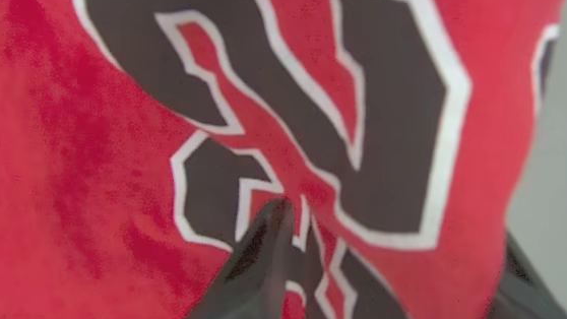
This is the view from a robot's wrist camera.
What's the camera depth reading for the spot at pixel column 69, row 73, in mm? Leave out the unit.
147
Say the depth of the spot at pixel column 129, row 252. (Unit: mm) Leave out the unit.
149
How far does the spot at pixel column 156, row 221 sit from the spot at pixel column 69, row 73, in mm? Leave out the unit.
46
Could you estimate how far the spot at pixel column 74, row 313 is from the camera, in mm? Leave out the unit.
146
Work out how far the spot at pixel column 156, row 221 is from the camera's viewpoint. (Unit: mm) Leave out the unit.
150
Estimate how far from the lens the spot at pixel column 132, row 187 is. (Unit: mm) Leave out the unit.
149
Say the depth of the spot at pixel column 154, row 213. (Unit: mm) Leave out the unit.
150
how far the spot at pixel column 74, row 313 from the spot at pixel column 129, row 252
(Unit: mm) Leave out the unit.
22
